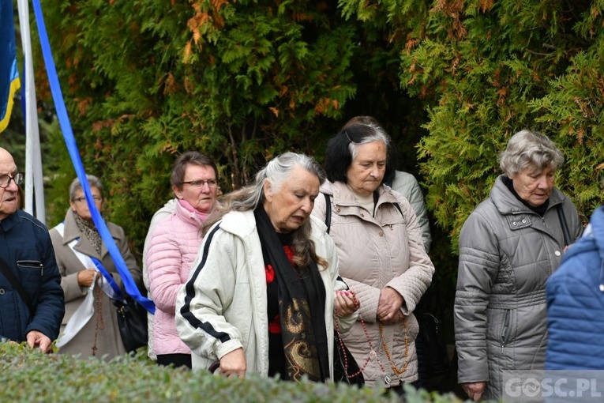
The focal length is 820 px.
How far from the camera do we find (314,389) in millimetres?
2850

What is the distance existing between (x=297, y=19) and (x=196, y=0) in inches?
32.7

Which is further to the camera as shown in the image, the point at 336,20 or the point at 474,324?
the point at 336,20

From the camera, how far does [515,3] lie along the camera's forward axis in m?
4.97

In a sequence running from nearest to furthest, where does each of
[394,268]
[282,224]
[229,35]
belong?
[282,224]
[394,268]
[229,35]

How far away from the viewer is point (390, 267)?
5.02 m

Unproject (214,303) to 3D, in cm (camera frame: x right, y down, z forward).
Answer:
(-43, 50, 398)

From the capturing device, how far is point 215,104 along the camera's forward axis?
22.3ft

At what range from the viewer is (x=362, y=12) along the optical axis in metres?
5.86

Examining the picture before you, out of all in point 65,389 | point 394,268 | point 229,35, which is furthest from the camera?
point 229,35

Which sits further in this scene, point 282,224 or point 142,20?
point 142,20

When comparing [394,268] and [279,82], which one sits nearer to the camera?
[394,268]

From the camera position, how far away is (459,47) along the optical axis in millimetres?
5461

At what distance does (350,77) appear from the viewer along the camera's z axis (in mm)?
6680

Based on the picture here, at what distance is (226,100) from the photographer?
6.79 metres

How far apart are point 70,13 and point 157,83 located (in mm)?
1659

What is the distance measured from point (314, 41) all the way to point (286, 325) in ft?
11.8

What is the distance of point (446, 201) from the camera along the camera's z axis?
5.61 metres

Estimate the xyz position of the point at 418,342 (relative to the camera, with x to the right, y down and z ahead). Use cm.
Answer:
(78, 94, 548)

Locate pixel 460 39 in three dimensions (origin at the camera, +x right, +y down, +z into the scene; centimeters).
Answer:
(105, -108, 543)

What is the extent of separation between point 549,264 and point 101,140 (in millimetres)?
5177

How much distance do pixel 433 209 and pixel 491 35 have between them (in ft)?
4.31

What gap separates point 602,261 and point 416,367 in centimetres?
228
